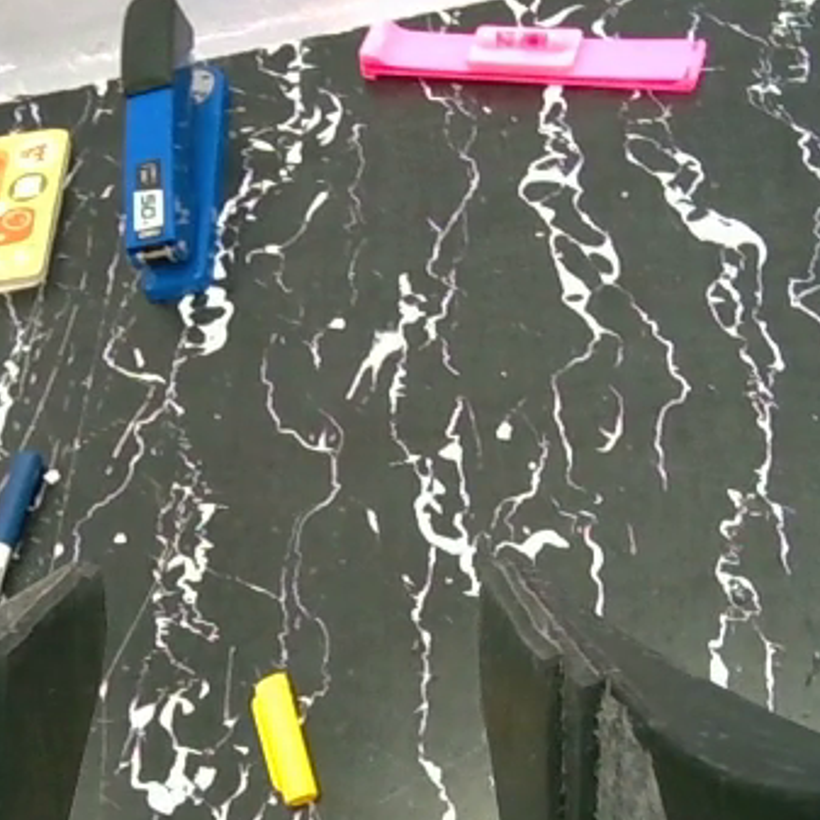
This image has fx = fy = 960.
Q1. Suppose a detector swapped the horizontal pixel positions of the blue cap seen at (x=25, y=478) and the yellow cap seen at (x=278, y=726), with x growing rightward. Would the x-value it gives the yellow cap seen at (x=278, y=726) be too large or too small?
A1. too small

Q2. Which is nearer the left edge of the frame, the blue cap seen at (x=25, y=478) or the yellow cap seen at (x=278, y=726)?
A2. the blue cap

